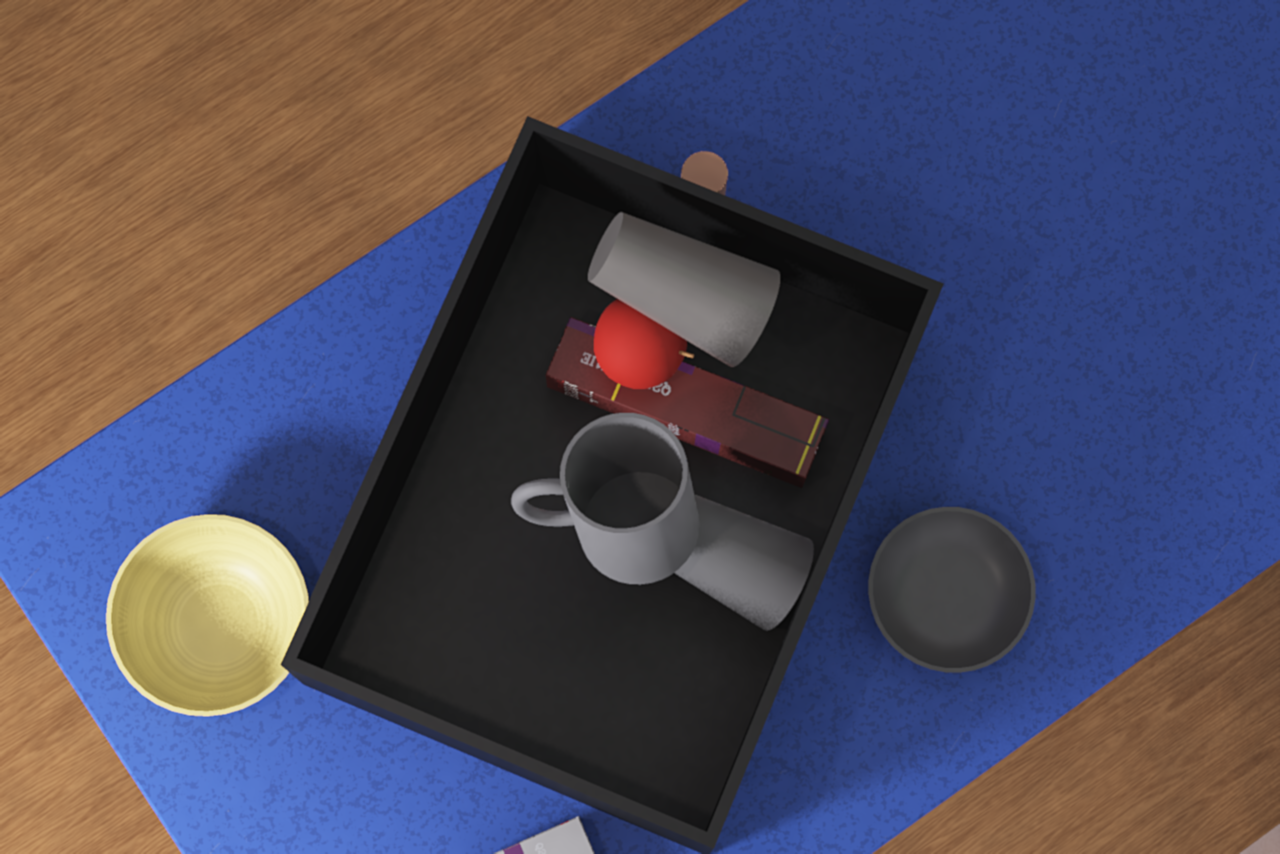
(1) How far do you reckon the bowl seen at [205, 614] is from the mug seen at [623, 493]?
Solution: About 0.31 m
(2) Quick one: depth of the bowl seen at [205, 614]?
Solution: About 1.71 m
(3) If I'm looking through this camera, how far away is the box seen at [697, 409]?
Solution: About 1.71 m
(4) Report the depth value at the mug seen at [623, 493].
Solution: About 1.65 m
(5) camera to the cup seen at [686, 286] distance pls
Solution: About 1.61 m
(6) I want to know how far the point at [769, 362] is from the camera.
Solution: About 1.75 m
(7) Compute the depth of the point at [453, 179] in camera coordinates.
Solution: About 2.51 m
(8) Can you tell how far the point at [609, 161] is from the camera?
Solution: About 1.66 m
